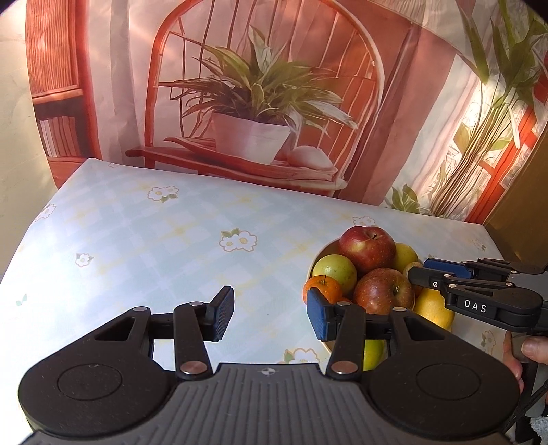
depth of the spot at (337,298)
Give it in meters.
0.221
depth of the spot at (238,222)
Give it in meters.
0.335
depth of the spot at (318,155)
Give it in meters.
0.469
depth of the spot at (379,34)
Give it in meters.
0.290
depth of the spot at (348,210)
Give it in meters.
0.404
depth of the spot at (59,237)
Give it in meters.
0.257
